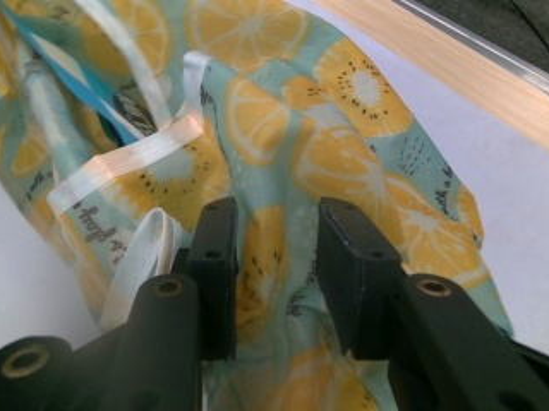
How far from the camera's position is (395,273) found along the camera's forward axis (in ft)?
0.25

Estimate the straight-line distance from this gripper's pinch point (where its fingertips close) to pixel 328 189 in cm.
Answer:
2.0

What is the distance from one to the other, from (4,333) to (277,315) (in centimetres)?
35.6

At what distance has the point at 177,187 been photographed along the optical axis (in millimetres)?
120

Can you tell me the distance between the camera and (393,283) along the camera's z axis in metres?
0.07

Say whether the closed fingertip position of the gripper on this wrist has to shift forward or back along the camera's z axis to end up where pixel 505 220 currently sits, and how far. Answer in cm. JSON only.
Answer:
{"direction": "forward", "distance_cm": 24.1}

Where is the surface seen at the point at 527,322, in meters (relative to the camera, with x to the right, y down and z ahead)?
(0.211, 0.099, 0.329)

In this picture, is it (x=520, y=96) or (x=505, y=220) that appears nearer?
(x=505, y=220)

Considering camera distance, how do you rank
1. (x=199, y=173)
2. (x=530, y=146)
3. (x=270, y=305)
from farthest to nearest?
(x=530, y=146)
(x=199, y=173)
(x=270, y=305)

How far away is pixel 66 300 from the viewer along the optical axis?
338mm

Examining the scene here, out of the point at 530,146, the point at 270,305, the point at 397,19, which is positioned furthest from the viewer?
the point at 397,19

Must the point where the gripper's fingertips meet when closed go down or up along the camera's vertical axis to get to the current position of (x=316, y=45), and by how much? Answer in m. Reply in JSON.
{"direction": "up", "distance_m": 0.077}

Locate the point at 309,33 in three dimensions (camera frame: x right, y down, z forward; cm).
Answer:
(1.5, -7.6, 16.6)

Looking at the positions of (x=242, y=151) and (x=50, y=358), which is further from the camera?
(x=242, y=151)

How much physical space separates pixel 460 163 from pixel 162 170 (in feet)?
1.08

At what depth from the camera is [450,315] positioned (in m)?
0.06

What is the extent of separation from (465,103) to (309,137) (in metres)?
0.34

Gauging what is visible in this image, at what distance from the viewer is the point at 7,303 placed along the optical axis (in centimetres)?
33.8

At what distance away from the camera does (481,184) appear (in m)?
0.36

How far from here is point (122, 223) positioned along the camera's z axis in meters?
0.11

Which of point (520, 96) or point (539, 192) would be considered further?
point (520, 96)

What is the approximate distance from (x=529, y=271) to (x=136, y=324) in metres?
0.37

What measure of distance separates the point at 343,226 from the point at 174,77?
106 mm

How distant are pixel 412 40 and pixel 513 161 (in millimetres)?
166

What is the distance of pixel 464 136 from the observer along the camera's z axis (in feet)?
1.24

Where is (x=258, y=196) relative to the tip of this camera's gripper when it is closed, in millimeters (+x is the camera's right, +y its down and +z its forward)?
(-5, -9, -5)

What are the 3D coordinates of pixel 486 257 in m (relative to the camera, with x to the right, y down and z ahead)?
(0.187, 0.046, 0.345)
